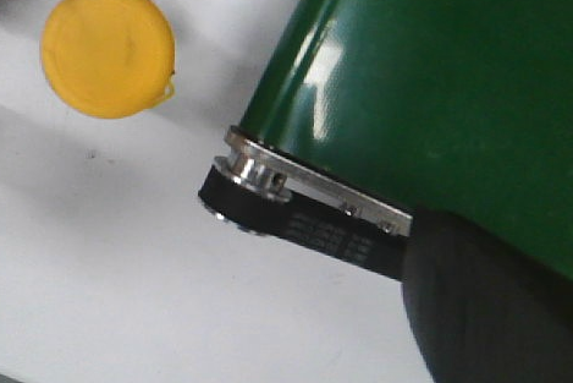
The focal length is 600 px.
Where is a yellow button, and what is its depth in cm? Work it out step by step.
Pixel: (108, 40)
Edge pixels: (42, 51), (174, 51)
Span in the image = 174 − 42 = 132 px
Real span ≈ 3.8 cm
Depth = focal length × real span / span in the image = 600 × 3.8 / 132 = 17.3 cm
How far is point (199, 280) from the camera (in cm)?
26.2
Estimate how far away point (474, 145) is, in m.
0.185
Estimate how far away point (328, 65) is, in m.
0.180
